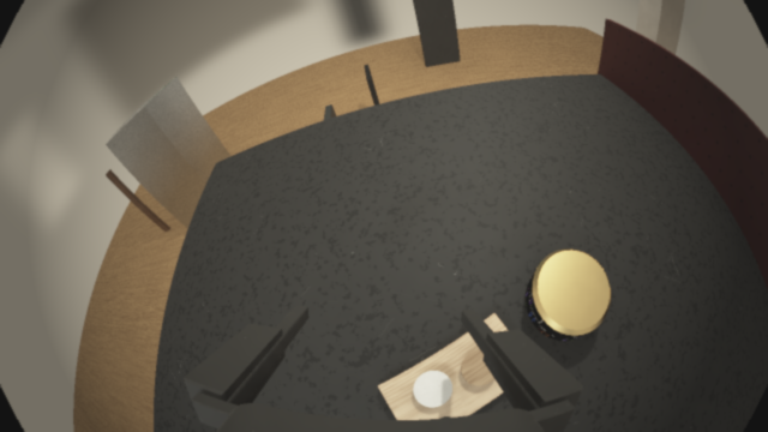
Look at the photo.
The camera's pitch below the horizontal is 51 deg.
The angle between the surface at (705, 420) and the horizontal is 0 deg.
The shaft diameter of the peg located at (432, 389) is 32 millimeters.
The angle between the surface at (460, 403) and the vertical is 90 deg.
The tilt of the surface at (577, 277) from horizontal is 0 deg.
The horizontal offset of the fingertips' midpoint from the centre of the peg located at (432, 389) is 57 millimeters.
